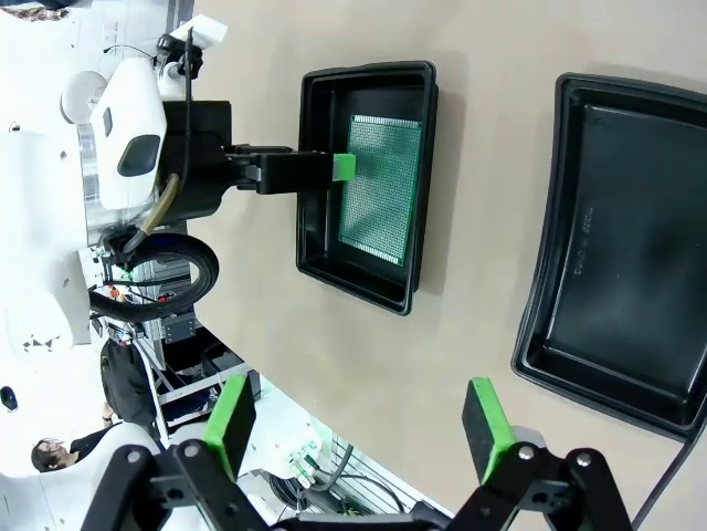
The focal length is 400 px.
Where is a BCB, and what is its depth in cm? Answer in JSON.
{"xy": [381, 188], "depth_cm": 33.2}
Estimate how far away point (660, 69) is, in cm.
15.8
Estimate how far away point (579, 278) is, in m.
0.228
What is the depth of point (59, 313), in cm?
20.4
